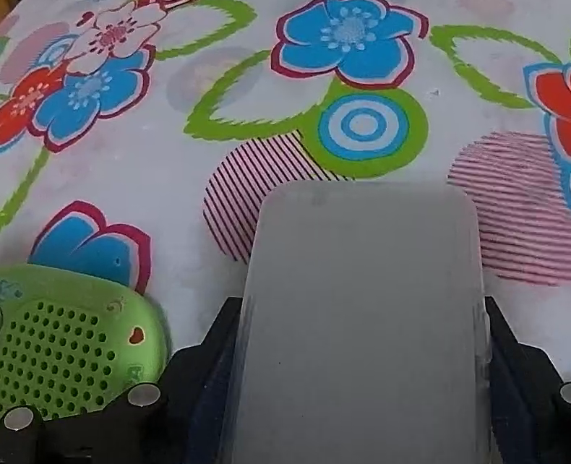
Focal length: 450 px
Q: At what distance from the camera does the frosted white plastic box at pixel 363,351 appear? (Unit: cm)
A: approx. 9.3cm
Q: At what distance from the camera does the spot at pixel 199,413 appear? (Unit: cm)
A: approx. 8.0cm
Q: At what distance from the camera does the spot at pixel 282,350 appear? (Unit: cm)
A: approx. 9.6cm
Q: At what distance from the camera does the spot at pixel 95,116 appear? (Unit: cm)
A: approx. 20.1cm
